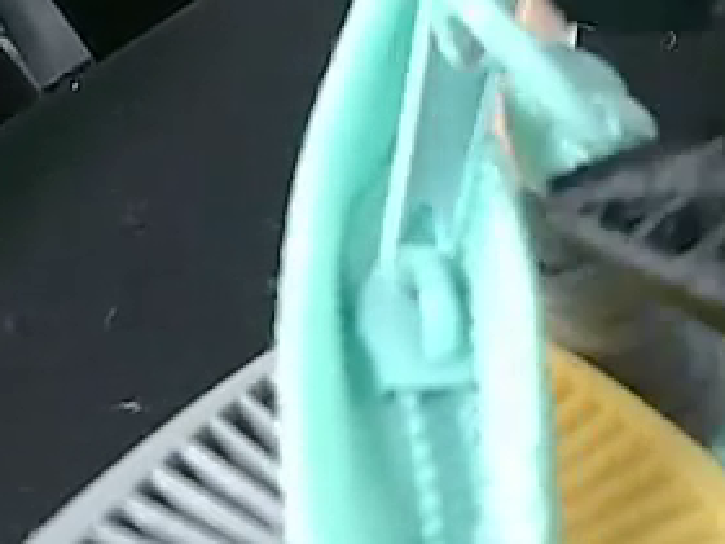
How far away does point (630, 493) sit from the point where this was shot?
It's 3.6 in away.
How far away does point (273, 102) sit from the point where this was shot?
It's 16.3 in away.
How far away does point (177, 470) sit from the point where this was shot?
It's 4.0 in away.
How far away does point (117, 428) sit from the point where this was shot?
It's 14.0 in away.
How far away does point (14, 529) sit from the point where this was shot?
It's 13.7 in away.
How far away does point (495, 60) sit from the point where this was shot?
It's 3.7 in away.
